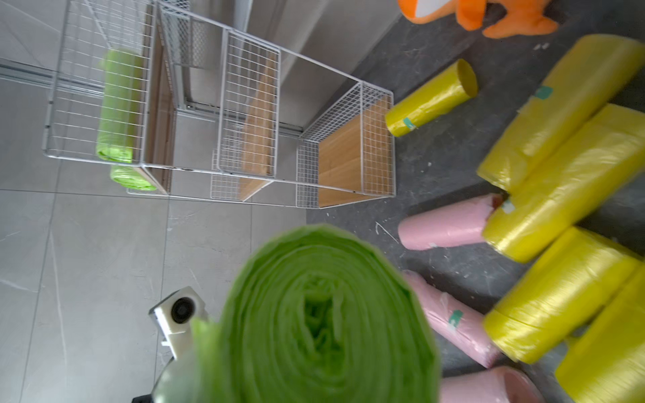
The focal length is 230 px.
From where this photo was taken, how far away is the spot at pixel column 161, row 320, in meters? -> approximately 0.201 m
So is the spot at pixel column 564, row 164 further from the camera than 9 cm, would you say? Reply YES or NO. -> YES
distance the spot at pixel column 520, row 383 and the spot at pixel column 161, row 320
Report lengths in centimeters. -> approximately 37.6 cm
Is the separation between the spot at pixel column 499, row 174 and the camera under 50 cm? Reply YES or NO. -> YES
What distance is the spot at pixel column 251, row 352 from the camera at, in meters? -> approximately 0.068 m
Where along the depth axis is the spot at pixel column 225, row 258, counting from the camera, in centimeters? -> approximately 72.3 cm
